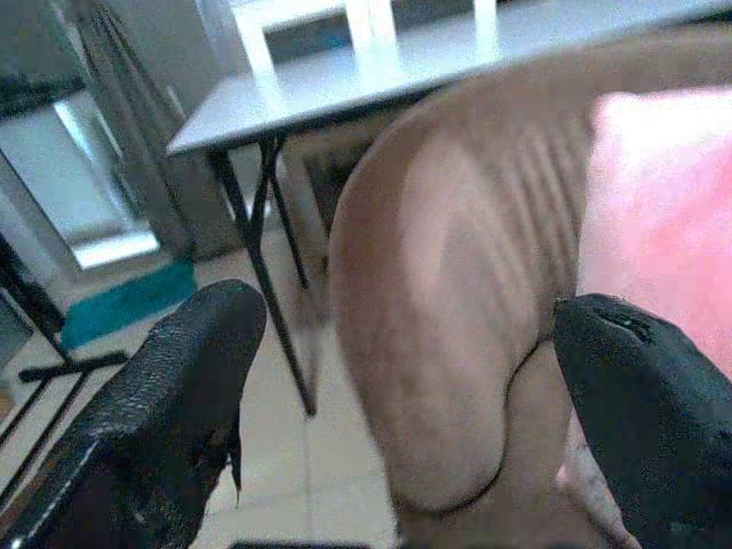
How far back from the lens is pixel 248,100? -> roughly 96.2 cm
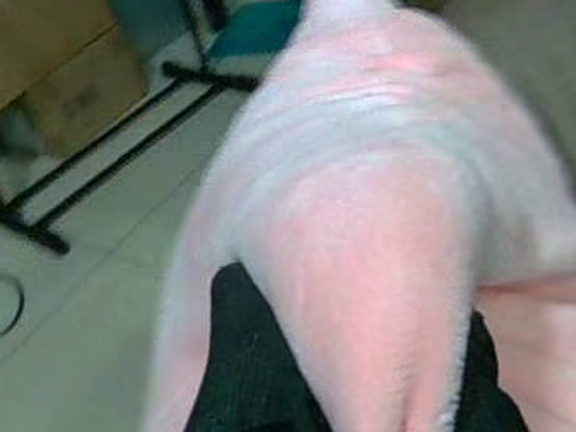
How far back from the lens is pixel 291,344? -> roughly 6.5 cm
